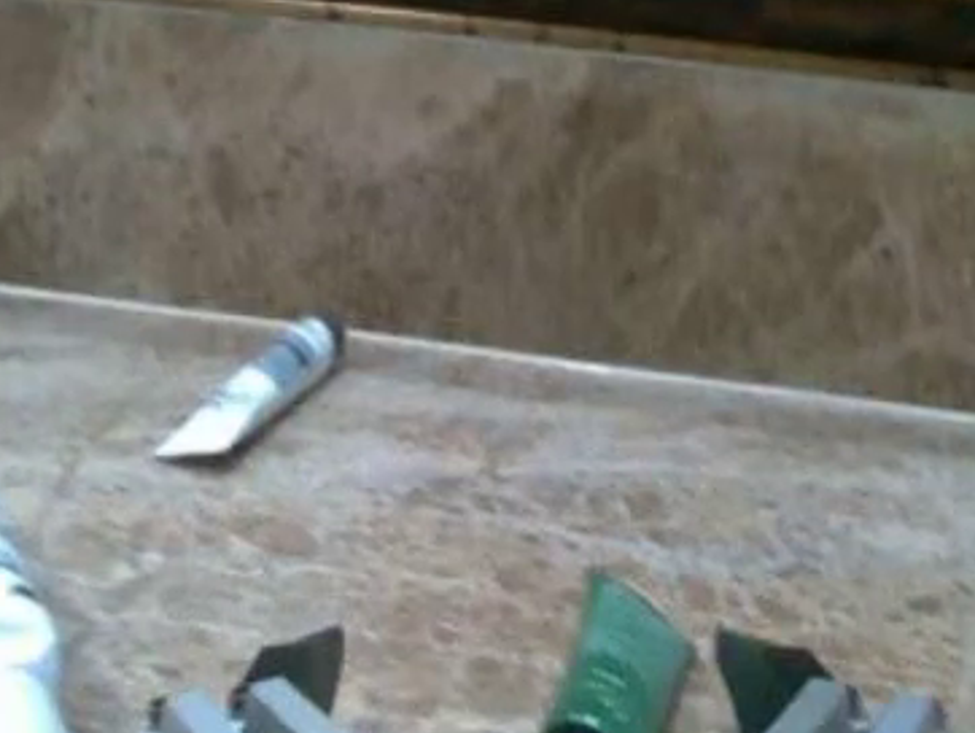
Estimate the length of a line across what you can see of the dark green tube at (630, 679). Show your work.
Actual size ≈ 3.3 cm
Edge pixels: (568, 660), (679, 694)
Size in the image = sqrt((679 - 568)^2 + (694 - 660)^2) = 116 px
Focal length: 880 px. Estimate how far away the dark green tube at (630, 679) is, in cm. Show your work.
Depth = focal length * actual size / size in the image = 880 * 3.3 / 116 = 25.0 cm
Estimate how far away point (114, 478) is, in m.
0.331
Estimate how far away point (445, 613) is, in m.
0.279
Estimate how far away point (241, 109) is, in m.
0.461
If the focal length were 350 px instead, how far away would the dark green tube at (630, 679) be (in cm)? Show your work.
Depth = focal length * actual size / size in the image = 350 * 3.3 / 116 = 10.0 cm
